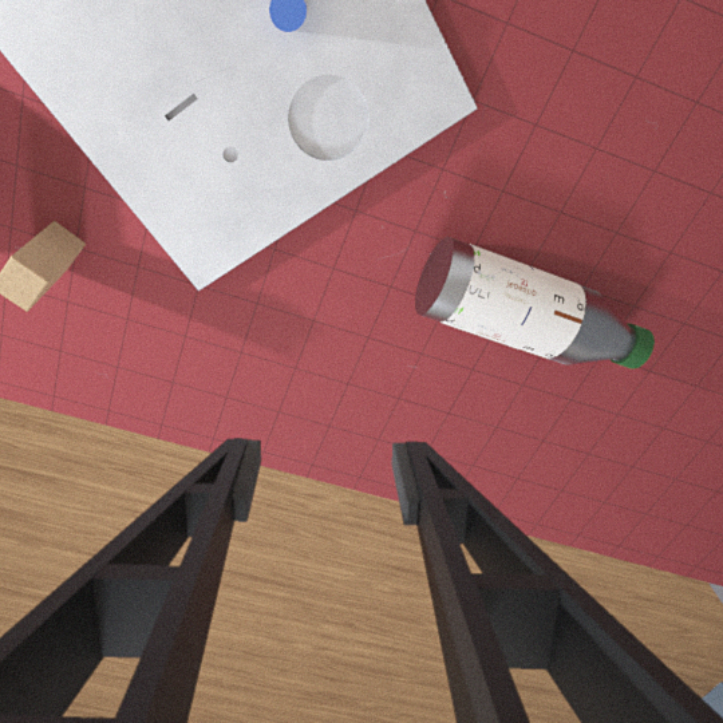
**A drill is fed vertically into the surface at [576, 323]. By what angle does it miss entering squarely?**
22 degrees

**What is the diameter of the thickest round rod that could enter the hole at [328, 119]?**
49 mm

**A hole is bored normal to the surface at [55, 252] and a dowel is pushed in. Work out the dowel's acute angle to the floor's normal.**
90 degrees

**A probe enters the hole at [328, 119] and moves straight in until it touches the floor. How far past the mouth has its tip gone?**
6 mm

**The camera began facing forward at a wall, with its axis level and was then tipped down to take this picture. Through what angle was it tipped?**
59 degrees

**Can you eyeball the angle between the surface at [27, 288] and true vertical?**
90 degrees

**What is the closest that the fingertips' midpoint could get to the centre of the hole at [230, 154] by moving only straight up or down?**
55 mm

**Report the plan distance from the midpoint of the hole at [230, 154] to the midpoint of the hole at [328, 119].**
65 mm

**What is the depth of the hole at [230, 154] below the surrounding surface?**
4 mm

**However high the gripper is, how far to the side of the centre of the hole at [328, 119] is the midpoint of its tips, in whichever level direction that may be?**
11 mm

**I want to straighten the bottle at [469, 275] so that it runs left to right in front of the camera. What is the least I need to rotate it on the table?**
22 degrees

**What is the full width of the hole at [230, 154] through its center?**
10 mm

